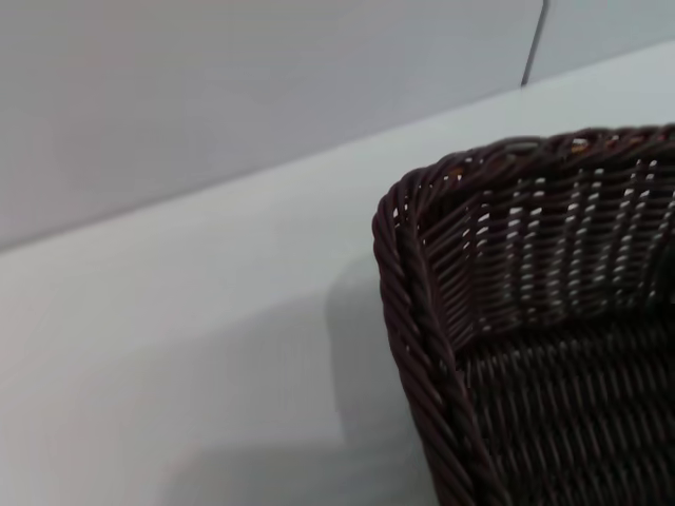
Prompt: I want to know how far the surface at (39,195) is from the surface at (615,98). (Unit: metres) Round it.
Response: 0.45 metres

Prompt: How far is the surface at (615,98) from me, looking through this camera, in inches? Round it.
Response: 21 inches

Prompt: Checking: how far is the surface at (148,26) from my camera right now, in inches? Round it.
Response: 15 inches

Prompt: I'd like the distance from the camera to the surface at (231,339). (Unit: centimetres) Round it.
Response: 42 centimetres

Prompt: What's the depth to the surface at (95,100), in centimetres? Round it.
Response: 40 centimetres

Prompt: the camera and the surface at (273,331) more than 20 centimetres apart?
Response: yes

